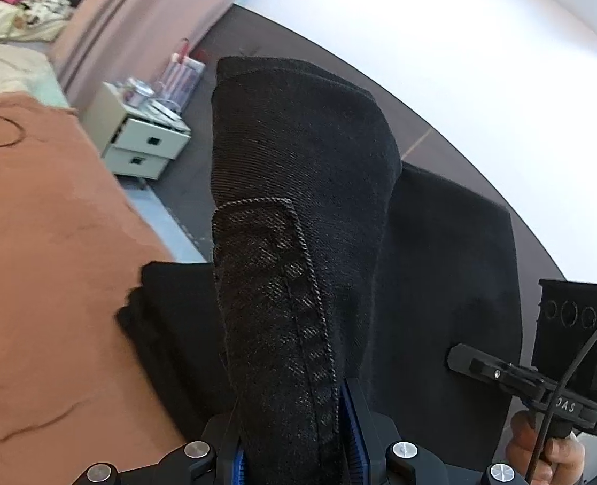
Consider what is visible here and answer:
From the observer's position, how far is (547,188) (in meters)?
1.035

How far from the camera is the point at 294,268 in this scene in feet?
0.280

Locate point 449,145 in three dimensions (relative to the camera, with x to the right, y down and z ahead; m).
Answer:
(0.572, -0.392, 1.135)

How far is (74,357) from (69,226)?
0.242 metres

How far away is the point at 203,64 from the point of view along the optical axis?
54.73 inches

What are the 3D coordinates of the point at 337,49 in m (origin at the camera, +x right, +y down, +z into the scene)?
(0.164, -0.848, 1.243)

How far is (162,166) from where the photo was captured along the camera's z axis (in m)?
1.448

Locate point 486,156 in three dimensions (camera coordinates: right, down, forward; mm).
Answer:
(722, -364, 1108)

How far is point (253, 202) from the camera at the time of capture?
0.288ft

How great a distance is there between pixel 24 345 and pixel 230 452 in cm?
35.3

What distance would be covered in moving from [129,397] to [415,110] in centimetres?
129.1

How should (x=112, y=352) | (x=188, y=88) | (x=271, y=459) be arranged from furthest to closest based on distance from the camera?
(x=188, y=88) > (x=112, y=352) > (x=271, y=459)

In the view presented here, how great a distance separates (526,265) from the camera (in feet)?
3.535

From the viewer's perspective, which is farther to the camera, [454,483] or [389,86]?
[389,86]

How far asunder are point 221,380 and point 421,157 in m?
1.118

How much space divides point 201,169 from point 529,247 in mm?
1439

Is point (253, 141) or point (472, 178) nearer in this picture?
point (253, 141)

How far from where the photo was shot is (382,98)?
119.8 cm

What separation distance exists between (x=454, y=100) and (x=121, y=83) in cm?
141.8

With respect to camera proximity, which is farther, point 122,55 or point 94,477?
point 122,55

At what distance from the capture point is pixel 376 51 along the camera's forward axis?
120.1 centimetres

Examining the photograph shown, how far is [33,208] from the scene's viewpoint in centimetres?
40.3

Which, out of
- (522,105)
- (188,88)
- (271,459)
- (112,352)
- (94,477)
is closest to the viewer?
(94,477)
